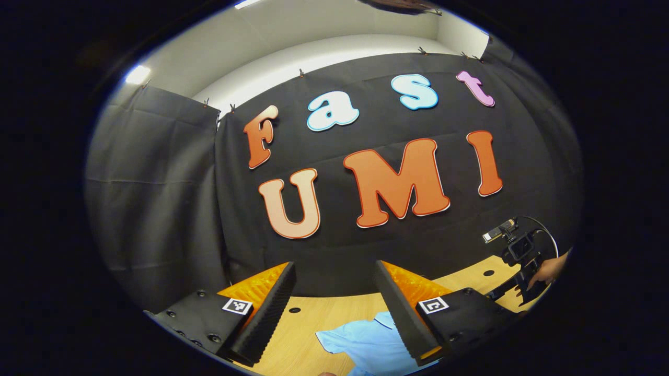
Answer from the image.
point <343, 104> or point <220, 122> in front = point <343, 104>
point <269, 115> vs point <395, 127> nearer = point <395, 127>
lens-to-point <302, 265> distance (cm) = 69.6
straight-line distance point <302, 265> to point <395, 127> (cm) = 80.9
point <310, 228> depth (from camera) (cm) = 69.3
lens-to-point <357, 151> distance (cm) = 66.4
real distance point <343, 104> to point <269, 115> (cm) = 44.5
